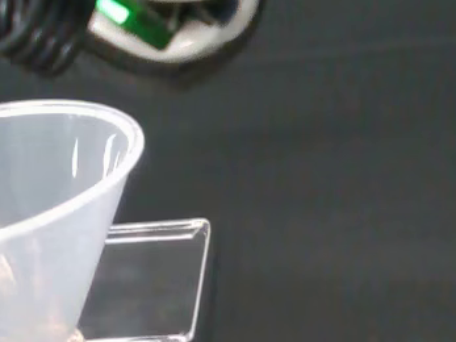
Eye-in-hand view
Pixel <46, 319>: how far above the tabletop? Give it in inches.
4.6in
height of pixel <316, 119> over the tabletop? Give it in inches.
0.0in
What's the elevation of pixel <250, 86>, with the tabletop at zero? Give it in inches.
0.0in
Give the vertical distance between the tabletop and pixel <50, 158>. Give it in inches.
5.4in
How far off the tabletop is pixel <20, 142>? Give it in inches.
5.6in
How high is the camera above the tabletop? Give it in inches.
10.3in
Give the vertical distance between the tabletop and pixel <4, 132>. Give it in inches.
5.7in
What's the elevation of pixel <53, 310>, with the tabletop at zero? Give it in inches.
4.7in
